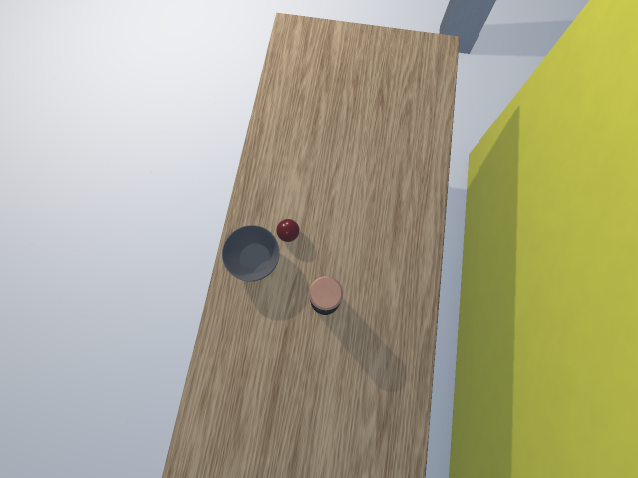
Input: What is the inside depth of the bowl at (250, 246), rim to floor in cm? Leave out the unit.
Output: 6
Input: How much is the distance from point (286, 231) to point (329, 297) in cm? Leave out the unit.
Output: 19
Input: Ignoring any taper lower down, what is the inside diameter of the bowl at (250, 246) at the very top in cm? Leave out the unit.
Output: 12
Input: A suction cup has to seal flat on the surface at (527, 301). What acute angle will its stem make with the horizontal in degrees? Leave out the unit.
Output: 0
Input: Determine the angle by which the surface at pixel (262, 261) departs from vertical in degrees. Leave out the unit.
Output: 89
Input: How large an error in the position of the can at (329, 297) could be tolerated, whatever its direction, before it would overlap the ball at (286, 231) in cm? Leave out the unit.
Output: 12
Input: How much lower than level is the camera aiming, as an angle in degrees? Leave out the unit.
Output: 74
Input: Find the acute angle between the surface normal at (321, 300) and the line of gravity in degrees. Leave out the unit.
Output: 2
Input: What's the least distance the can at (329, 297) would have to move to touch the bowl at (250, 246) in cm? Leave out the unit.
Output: 9
